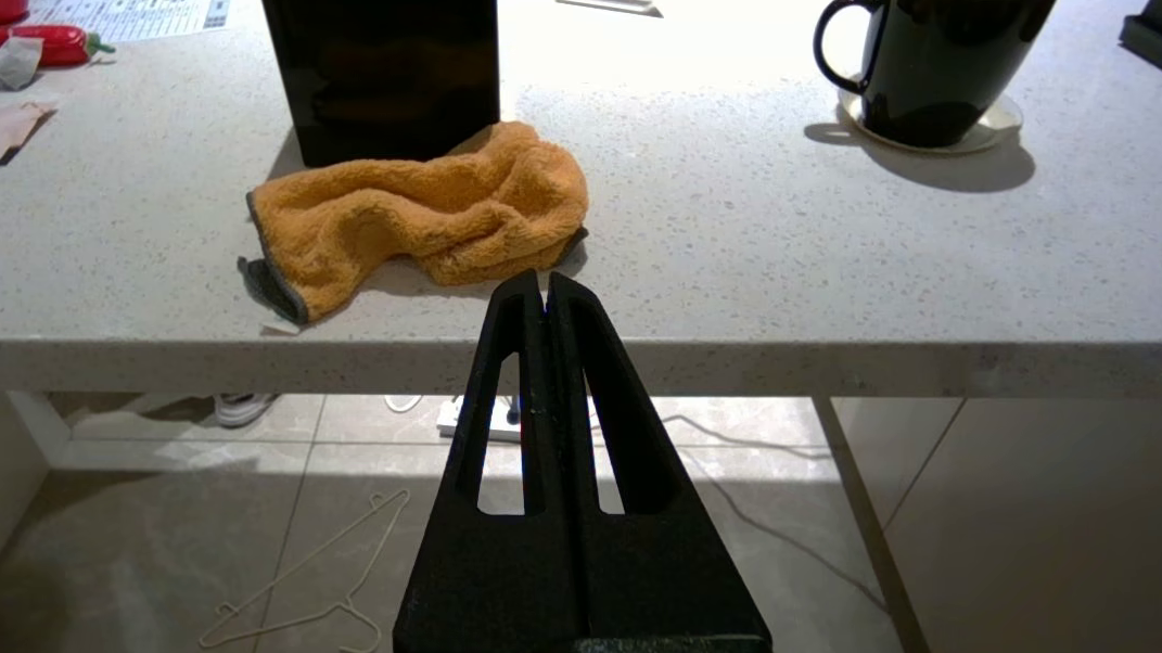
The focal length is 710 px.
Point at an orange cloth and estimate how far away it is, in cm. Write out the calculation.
Position in the image: (479, 209)
Edge pixels: (241, 264), (584, 180)
Apparent size = sqrt((584 - 241)^2 + (264 - 180)^2) = 353 px
True size ≈ 18.4 cm
Depth = focal length * true size / apparent size = 710 * 18.4 / 353 = 37.0 cm
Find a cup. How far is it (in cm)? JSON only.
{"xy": [961, 1], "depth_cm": 37.6}
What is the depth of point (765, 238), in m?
0.384
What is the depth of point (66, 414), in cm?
136.7
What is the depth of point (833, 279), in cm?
35.5
